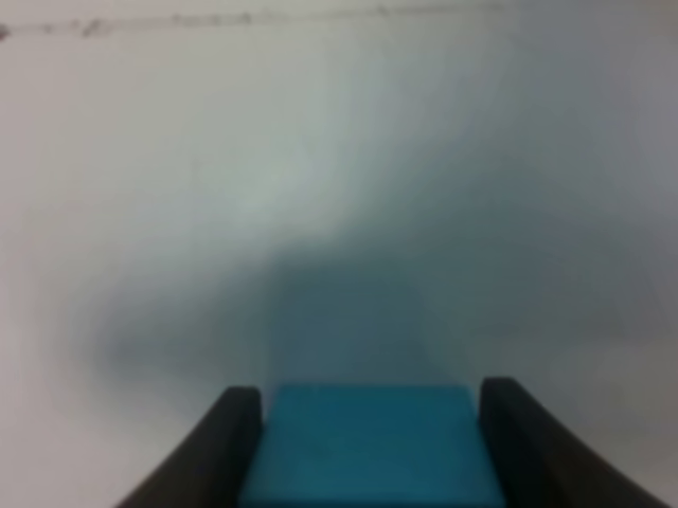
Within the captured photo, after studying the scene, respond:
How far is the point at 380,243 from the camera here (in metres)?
0.14

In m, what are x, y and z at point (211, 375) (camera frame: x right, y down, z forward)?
(-0.030, 0.028, 0.150)

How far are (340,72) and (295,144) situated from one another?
0.02 metres

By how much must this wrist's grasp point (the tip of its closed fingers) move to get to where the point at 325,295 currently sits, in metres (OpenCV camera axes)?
(-0.006, -0.021, 0.024)

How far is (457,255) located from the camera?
0.458 ft

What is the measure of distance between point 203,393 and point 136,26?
0.269ft

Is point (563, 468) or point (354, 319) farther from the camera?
point (354, 319)

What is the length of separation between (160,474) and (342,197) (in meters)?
0.07

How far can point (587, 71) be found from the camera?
130 mm

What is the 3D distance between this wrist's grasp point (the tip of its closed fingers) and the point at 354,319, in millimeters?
29

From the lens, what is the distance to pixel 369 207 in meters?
0.14

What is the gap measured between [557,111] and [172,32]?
0.08 m

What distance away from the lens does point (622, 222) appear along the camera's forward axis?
0.14 m

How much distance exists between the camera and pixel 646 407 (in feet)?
0.47

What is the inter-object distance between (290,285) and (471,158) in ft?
0.16

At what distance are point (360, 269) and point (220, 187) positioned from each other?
35 mm

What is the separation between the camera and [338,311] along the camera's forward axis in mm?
144

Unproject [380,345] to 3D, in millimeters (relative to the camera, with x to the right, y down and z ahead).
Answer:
(9, 20, 145)

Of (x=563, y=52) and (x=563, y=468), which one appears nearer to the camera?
(x=563, y=468)

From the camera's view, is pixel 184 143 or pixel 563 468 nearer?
pixel 563 468

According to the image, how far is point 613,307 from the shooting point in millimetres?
139

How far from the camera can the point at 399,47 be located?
0.13 m

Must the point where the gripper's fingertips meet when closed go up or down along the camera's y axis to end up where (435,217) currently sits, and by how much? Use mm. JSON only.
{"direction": "up", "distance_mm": 38}

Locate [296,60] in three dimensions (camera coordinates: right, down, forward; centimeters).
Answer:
(-0.9, -4.0, 13.3)

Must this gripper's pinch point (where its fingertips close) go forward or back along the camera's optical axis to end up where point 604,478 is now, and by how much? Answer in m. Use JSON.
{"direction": "back", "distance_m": 0.022}
